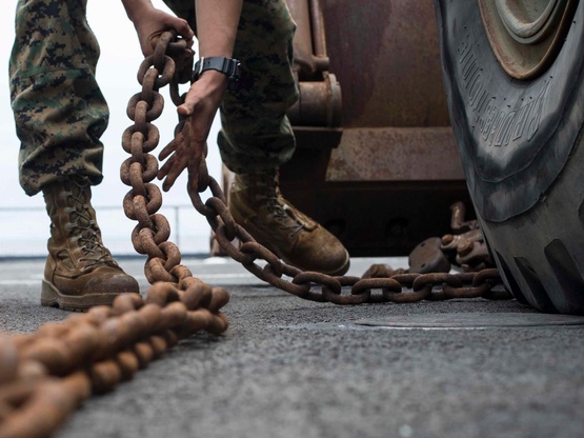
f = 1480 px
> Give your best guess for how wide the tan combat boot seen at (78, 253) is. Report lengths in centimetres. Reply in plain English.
Width-wise, the tan combat boot seen at (78, 253) comes in at 12.3 centimetres.
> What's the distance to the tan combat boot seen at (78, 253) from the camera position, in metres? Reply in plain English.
The tan combat boot seen at (78, 253) is at a depth of 3.087 metres.
